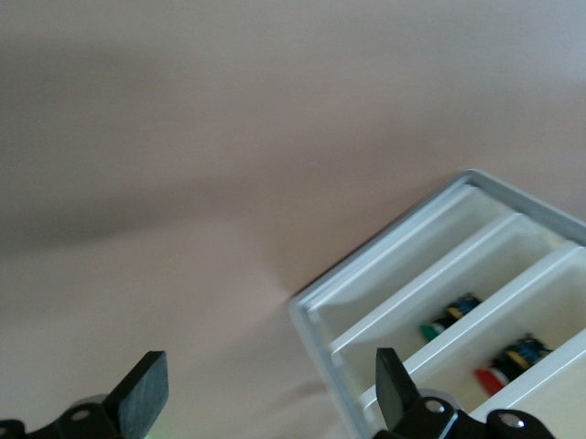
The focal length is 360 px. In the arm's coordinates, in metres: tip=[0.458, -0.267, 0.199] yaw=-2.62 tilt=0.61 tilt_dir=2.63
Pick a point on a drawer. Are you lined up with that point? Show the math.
Drawer: pixel (467, 368)
Where the gripper would land if lowered vertically: (205, 170)
Gap right in the picture ≈ 0.220 m
Gap up in the picture ≈ -0.199 m
Picture right, in the arm's axes = (cos(yaw), sin(yaw)) = (cos(-2.62), sin(-2.62)) = (-0.867, -0.498)
Picture up, in the arm's axes = (-sin(yaw), cos(yaw)) = (0.498, -0.867)
Move = gap right × picture right + gap up × picture up = 0.220 × (-0.867, -0.498) + (-0.199) × (0.498, -0.867) = (-0.290, 0.063) m
Target = tip + move = (0.458, -0.267) + (-0.290, 0.063) = (0.168, -0.204) m
Length of the move = √((-0.290)² + 0.063²) = 0.297 m
Lined up (within 0.02 m)? 0.297 ≥ 0.02, so no
